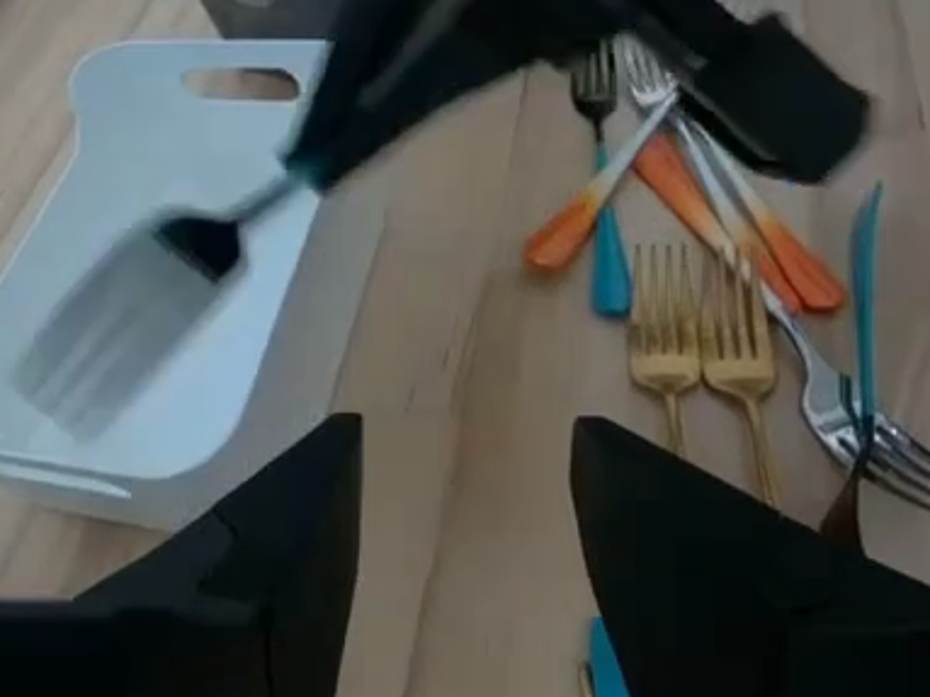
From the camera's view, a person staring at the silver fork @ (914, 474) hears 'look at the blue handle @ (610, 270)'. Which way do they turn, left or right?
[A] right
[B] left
[B]
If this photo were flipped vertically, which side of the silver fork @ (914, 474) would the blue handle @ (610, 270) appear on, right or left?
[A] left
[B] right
[A]
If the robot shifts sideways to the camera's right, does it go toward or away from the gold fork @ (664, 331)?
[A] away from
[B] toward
[B]
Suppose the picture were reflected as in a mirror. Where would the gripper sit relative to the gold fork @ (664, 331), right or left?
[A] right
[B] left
[A]
